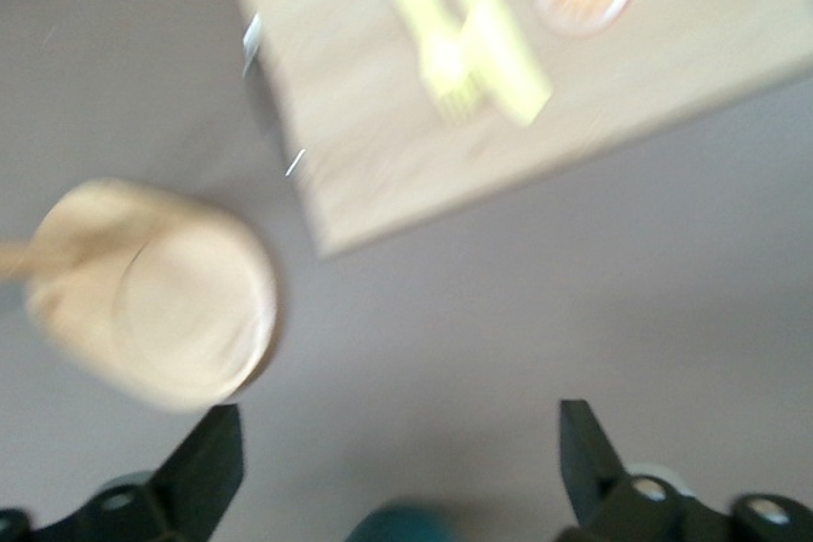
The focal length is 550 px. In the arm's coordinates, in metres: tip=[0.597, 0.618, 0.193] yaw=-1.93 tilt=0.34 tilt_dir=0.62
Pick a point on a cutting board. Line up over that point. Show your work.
Cutting board: at (738, 9)
Spot straight below the gripper: (506, 325)
Gap right in the picture ≈ 0.140 m
Gap up in the picture ≈ 0.184 m
Picture right, in the arm's axes = (cos(yaw), sin(yaw)) = (cos(-1.93), sin(-1.93)) = (-0.352, -0.936)
Picture up, in the arm's axes = (-sin(yaw), cos(yaw)) = (0.936, -0.352)
Move = gap right × picture right + gap up × picture up = 0.140 × (-0.352, -0.936) + 0.184 × (0.936, -0.352) = (0.123, -0.196) m
Target = tip + move = (0.597, 0.618) + (0.123, -0.196) = (0.720, 0.422) m
Length of the move = √(0.123² + (-0.196)²) = 0.231 m
Lined up already (within 0.02 m)? 0.231 ≥ 0.02, so no
